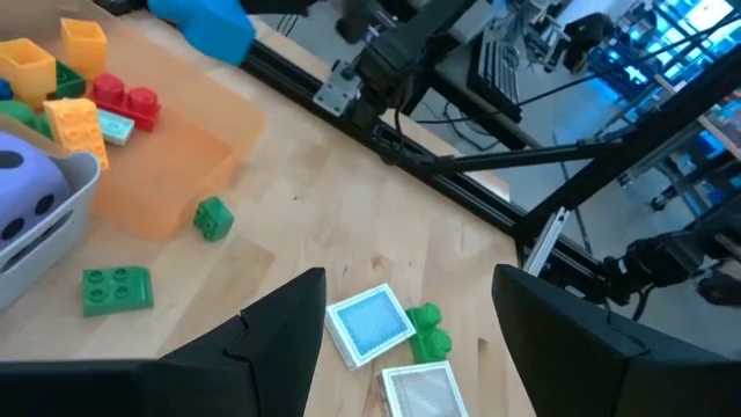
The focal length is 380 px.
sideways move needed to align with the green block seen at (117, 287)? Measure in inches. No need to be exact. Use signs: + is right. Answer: -8
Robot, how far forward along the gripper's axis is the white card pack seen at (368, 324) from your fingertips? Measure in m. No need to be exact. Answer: 0.23
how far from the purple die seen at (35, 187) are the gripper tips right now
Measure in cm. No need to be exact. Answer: 28
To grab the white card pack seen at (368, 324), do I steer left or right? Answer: left
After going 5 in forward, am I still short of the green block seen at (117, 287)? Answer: Yes
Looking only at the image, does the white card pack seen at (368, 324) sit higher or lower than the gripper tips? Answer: Lower
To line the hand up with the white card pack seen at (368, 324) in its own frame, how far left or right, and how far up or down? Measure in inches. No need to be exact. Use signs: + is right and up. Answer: -1, -8
